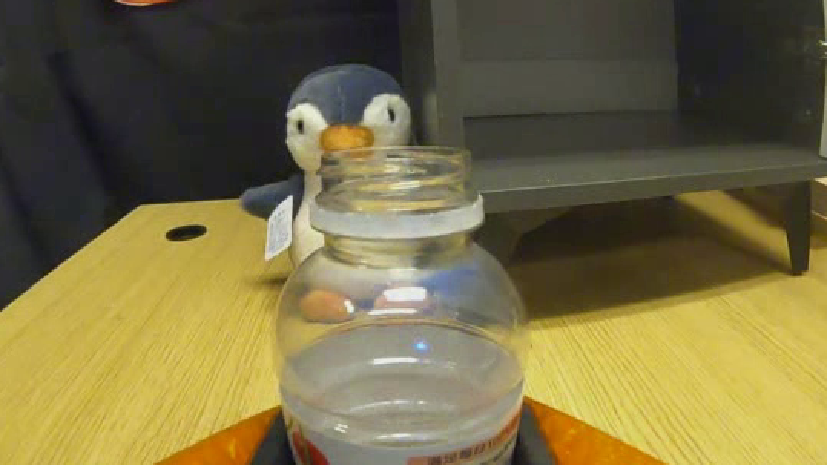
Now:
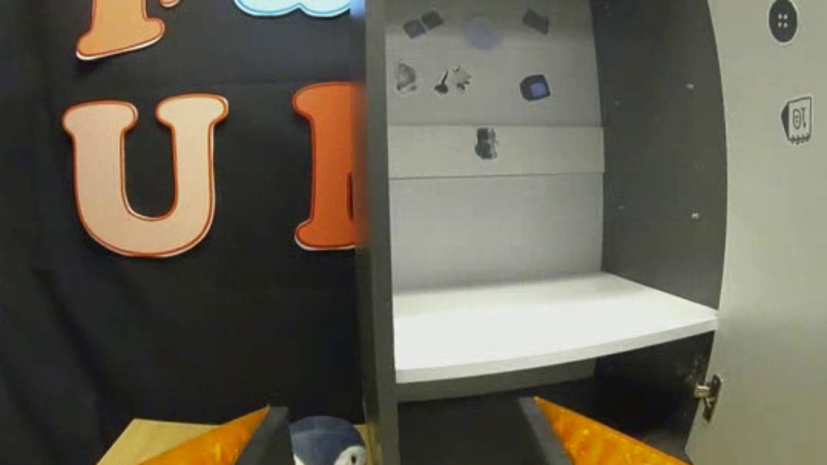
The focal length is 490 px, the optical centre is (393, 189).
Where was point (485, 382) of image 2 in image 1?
[554, 94]
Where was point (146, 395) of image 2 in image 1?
[155, 170]
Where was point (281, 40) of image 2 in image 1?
out of view
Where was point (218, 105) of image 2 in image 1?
out of view
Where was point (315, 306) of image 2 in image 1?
[351, 34]
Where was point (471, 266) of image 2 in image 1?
out of view
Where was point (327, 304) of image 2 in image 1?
[365, 31]
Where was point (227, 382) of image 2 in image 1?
[250, 140]
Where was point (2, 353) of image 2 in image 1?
[2, 148]
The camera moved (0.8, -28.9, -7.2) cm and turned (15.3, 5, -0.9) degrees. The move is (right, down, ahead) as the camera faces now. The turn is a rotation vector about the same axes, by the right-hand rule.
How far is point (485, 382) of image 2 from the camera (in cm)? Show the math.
Match in image 1: (554, 94)
Lens distortion: too large to triangulate
Estimated depth ≈ 64.8 cm
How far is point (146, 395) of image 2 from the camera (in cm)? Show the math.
Match in image 1: (155, 170)
Lens distortion: too large to triangulate
Estimated depth ≈ 79.6 cm
